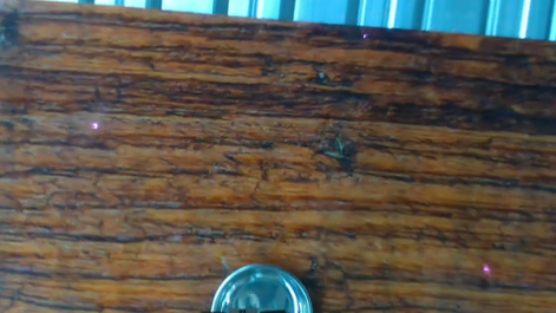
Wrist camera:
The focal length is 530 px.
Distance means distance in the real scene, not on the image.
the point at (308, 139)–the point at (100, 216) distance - 0.138 meters
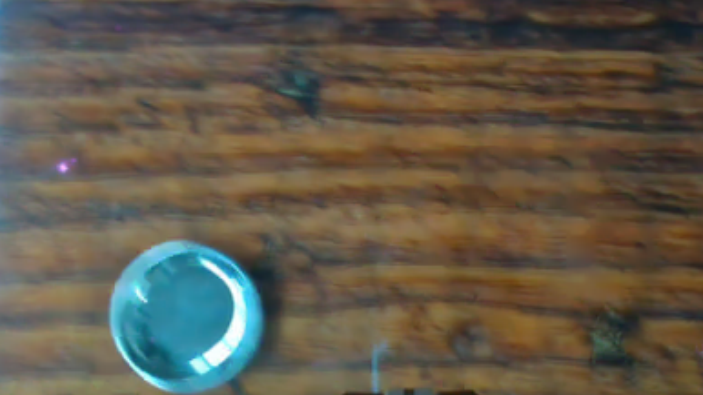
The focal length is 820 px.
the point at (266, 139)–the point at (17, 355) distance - 0.145 meters
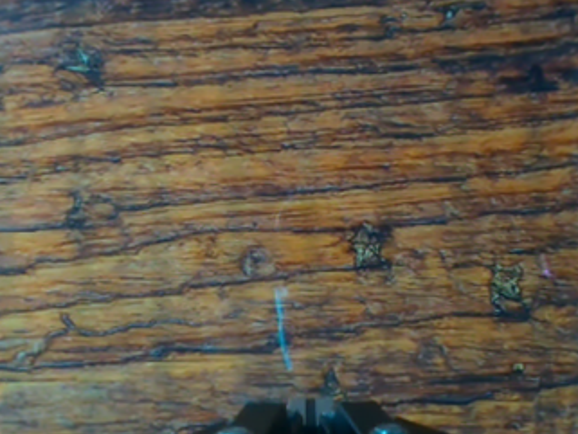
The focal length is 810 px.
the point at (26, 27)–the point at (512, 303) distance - 0.295 meters
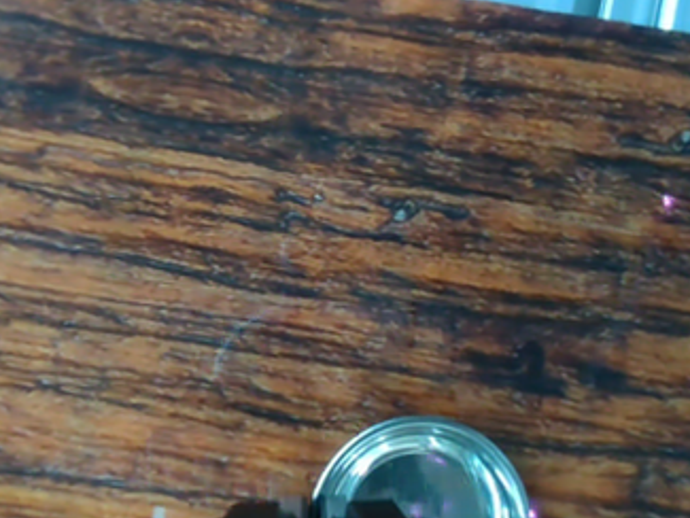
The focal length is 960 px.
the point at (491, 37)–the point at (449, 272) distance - 0.069 meters
